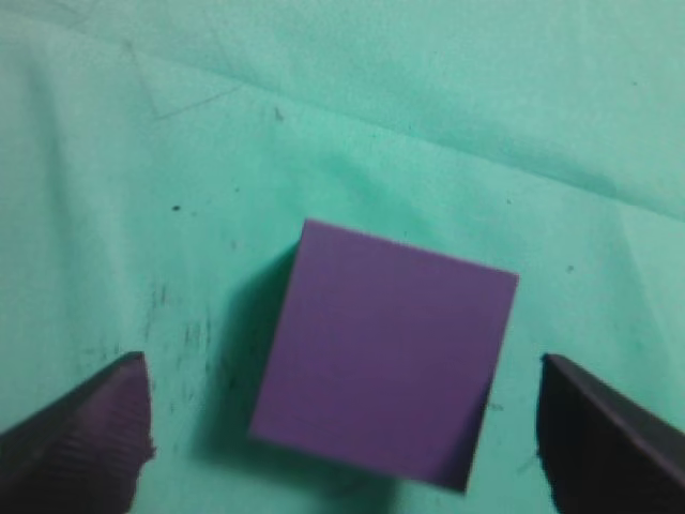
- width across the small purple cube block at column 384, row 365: 5.7 cm
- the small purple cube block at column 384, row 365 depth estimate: 13.5 cm
